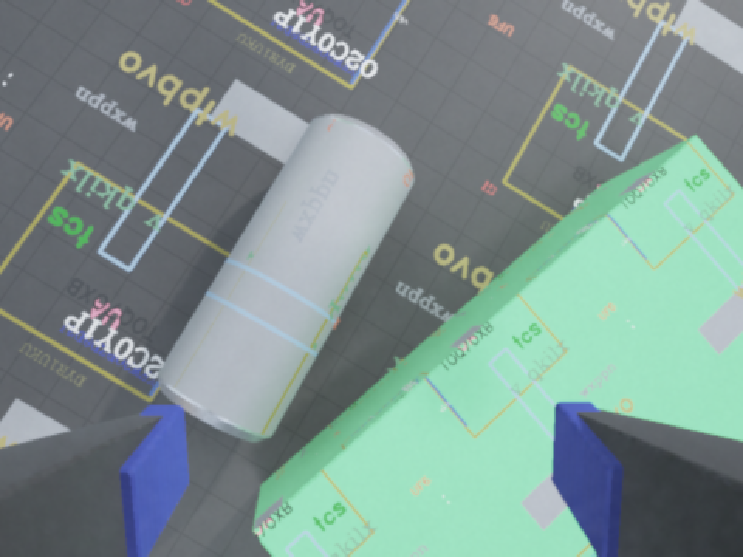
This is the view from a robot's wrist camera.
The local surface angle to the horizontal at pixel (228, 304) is 33°.
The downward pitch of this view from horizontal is 79°.
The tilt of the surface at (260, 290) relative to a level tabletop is 13°.
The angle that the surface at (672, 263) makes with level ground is 0°.
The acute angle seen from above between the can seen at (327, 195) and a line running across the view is 61°.
